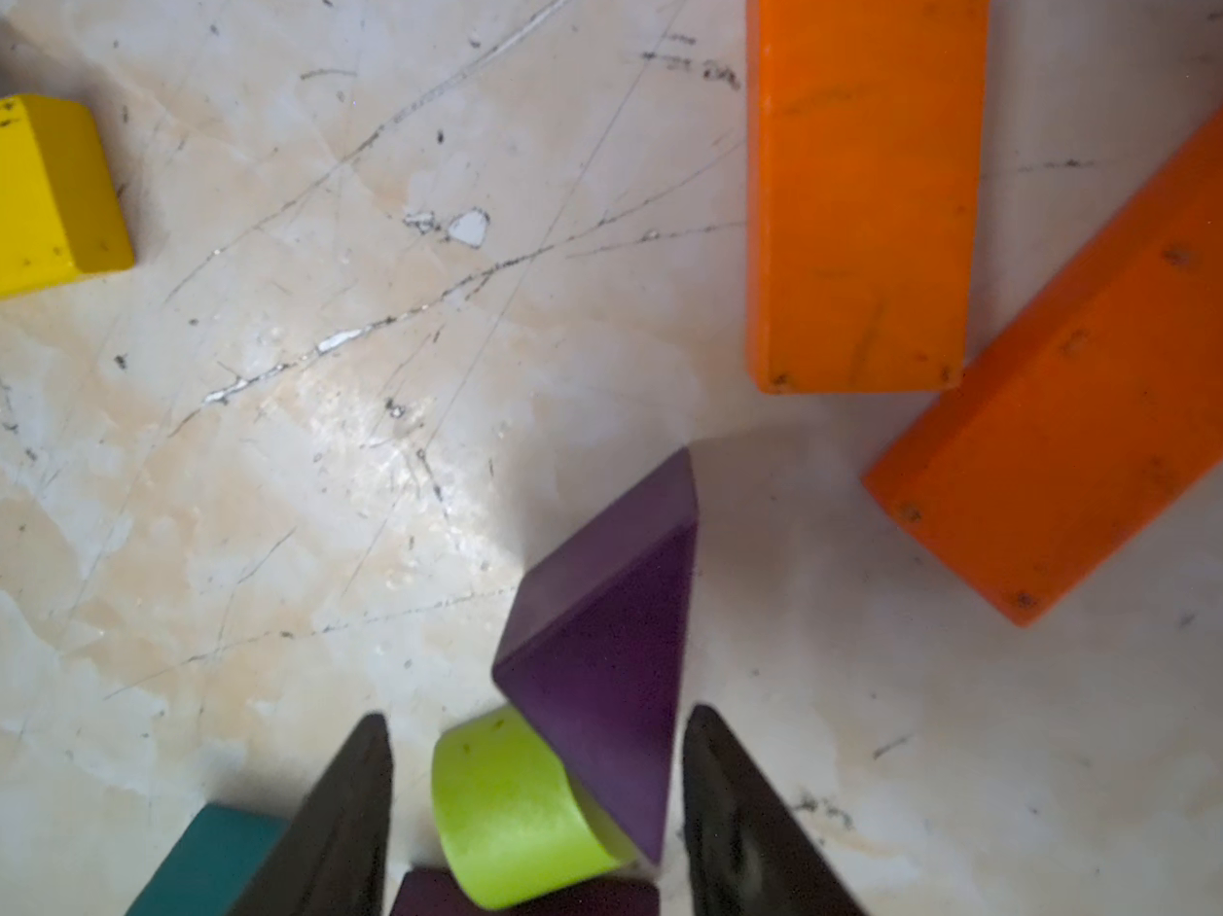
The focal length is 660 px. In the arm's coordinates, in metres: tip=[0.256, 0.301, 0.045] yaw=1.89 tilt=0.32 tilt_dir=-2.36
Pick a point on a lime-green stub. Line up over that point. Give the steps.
Lime-green stub: pixel (515, 811)
Spot straight below the gripper: (553, 623)
Gap right in the image: about -0.006 m
Gap up in the image: about -0.031 m
Image right, in the arm's axes = (cos(yaw), sin(yaw)) = (cos(1.89), sin(1.89)) = (-0.314, 0.949)
Image up, in the arm's axes = (-sin(yaw), cos(yaw)) = (-0.949, -0.314)
Move = gap right * image right + gap up * image up = -0.006 * (-0.314, 0.949) + (-0.031) * (-0.949, -0.314) = (0.031, 0.004) m
New position = tip + move = (0.256, 0.301) + (0.031, 0.004) = (0.287, 0.305) m
Length of the move = sqrt(0.031^2 + 0.004^2) = 0.031 m
Lined up before the move (within 0.02 m)? 0.031 >= 0.02, so no
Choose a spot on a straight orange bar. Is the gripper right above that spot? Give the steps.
Straight orange bar: pixel (865, 118)
Spot straight below the gripper: (553, 623)
Gap right in the image: about 0.047 m
Gap up in the image: about 0.087 m
Image right, in the arm's axes = (cos(yaw), sin(yaw)) = (cos(1.89), sin(1.89)) = (-0.314, 0.949)
Image up, in the arm's axes = (-sin(yaw), cos(yaw)) = (-0.949, -0.314)
Move = gap right * image right + gap up * image up = 0.047 * (-0.314, 0.949) + 0.087 * (-0.949, -0.314) = (-0.097, 0.017) m
New position = tip + move = (0.256, 0.301) + (-0.097, 0.017) = (0.159, 0.318) m
Length of the move = sqrt((-0.097)^2 + 0.017^2) = 0.098 m
Lined up (within 0.02 m)? 0.098 >= 0.02, so no
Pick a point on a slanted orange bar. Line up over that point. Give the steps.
Slanted orange bar: pixel (1163, 301)
Spot straight below the gripper: (553, 623)
Gap right in the image: about 0.088 m
Gap up in the image: about 0.063 m
Image right, in the arm's axes = (cos(yaw), sin(yaw)) = (cos(1.89), sin(1.89)) = (-0.314, 0.949)
Image up, in the arm's axes = (-sin(yaw), cos(yaw)) = (-0.949, -0.314)
Move = gap right * image right + gap up * image up = 0.088 * (-0.314, 0.949) + 0.063 * (-0.949, -0.314) = (-0.087, 0.064) m
New position = tip + move = (0.256, 0.301) + (-0.087, 0.064) = (0.169, 0.365) m
Length of the move = sqrt((-0.087)^2 + 0.064^2) = 0.108 m
Lined up before the move (within 0.02 m)? 0.108 >= 0.02, so no
